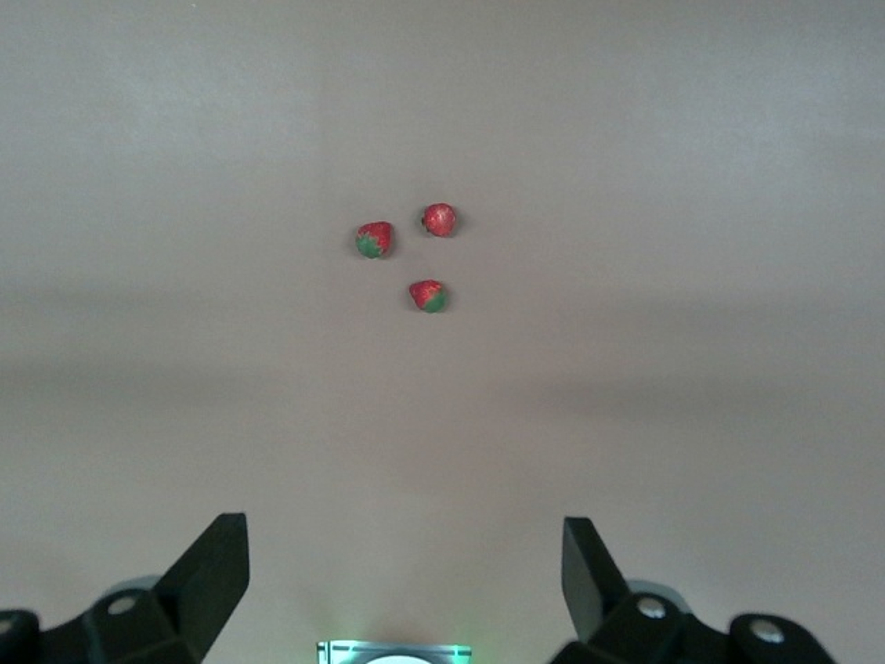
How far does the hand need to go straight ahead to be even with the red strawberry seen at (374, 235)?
~0.35 metres
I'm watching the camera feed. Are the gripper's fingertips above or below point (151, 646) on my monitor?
above
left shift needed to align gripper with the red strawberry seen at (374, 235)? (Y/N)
Y
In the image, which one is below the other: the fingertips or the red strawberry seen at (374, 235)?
the fingertips
